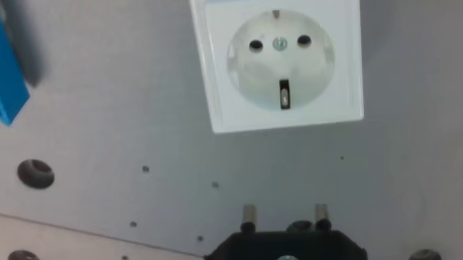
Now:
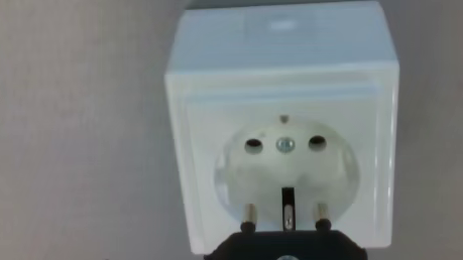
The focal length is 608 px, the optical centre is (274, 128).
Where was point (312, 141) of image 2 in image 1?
[300, 40]
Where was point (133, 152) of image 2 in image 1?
[163, 71]
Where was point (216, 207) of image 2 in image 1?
[229, 88]
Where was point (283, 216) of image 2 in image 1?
[281, 96]
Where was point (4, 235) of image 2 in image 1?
[62, 148]
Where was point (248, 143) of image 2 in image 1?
[252, 45]
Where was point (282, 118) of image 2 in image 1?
[275, 14]
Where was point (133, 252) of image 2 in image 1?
[165, 158]
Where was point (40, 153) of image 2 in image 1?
[90, 75]
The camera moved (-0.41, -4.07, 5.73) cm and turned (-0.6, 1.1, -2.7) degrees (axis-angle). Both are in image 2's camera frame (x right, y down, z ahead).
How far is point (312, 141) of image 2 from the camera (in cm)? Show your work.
Same point in image 1: (300, 40)
Lens distortion: small
Corrected for the turn = (300, 40) rotated by (0.6, -1.1, 2.7) degrees = (293, 35)
Parallax in y = 35 - 141 = -106 px
Pixels from centre = 35 - 128 = -93 px
Depth = (focal length · move down - pixels from centre · move ahead) / parallax = (608 · (-4.07) - (-93) · 5.73) / (-106) = (-2474.56 - (-532.89)) / (-106) = -1941.67 / (-106) = 18.3 cm
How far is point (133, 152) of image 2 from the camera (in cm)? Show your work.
Same point in image 1: (163, 71)
Lens distortion: small
Corrected for the turn = (163, 71) rotated by (0.6, -1.1, 2.7) degrees = (154, 59)
Parallax in y = 59 - 152 = -93 px
Pixels from centre = 59 - 128 = -69 px
Depth = (focal length · move down - pixels from centre · move ahead) / parallax = (608 · (-4.07) - (-69) · 5.73) / (-93) = (-2474.56 - (-395.37)) / (-93) = -2079.19 / (-93) = 22.4 cm
